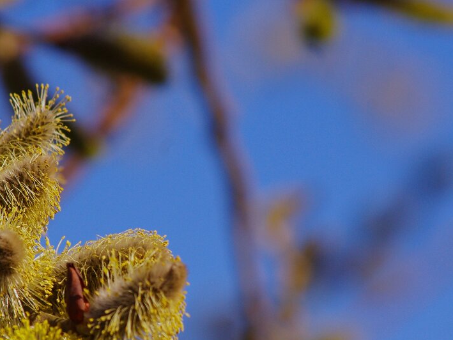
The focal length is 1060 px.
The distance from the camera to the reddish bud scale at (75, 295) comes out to 7.5 inches.
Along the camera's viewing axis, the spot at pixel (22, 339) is 7.5 inches out.
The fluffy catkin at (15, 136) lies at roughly 8.1 inches from the camera.
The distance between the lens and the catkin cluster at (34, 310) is 7.8 inches.
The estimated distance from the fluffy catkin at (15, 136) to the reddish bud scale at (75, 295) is 1.4 inches.
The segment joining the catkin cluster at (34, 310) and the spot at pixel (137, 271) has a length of 0.8 inches.
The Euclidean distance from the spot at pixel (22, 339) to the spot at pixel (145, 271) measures 1.0 inches.
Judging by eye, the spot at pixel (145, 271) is 7.6 inches from the camera.
